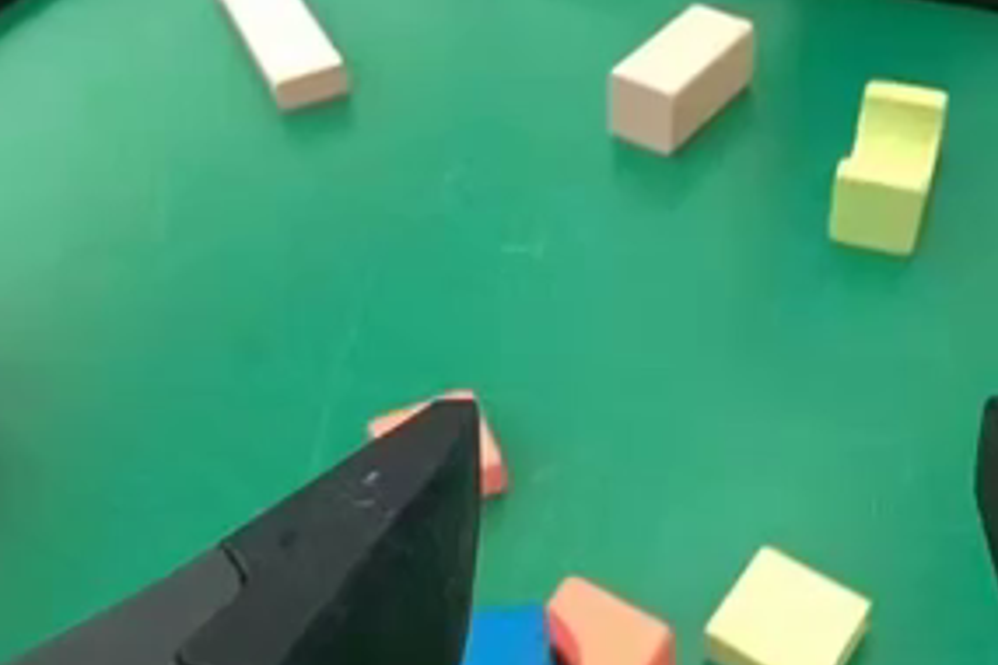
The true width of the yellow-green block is 3.0cm.
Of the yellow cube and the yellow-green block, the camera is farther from the yellow-green block.
